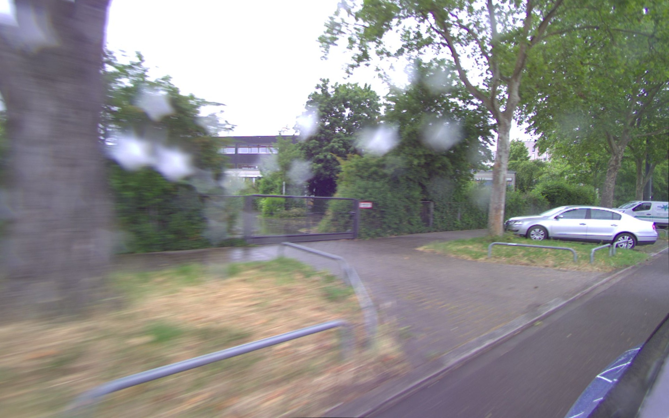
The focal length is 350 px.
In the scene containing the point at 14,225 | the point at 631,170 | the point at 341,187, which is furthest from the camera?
the point at 631,170

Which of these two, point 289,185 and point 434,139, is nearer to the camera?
point 434,139

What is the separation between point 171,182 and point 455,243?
8094mm

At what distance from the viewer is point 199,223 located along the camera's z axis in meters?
8.43

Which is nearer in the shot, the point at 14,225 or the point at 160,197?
the point at 14,225

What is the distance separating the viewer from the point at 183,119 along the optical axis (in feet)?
25.8

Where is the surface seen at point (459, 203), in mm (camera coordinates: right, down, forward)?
(6010, -49, 16080)

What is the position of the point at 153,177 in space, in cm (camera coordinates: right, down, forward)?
(-393, -59, 770)

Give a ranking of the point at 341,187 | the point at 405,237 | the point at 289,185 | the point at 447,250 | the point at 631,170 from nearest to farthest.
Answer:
1. the point at 447,250
2. the point at 405,237
3. the point at 341,187
4. the point at 289,185
5. the point at 631,170

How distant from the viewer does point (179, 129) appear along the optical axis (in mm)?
8032

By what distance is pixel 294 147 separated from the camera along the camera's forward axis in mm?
30089

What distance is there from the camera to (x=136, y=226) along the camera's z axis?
7.55 meters

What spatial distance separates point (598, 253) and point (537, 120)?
12.7 metres

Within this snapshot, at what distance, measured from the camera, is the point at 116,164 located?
750cm

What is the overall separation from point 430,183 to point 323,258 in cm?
846

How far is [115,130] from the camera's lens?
8545mm

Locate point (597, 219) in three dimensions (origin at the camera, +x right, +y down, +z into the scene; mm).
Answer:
(9407, 481, 12189)

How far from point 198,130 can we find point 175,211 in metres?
2.06

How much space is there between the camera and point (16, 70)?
306cm

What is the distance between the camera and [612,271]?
789cm

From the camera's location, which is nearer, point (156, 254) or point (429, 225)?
point (156, 254)

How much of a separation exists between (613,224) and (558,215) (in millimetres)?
1692

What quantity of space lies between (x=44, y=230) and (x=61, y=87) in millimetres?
1310
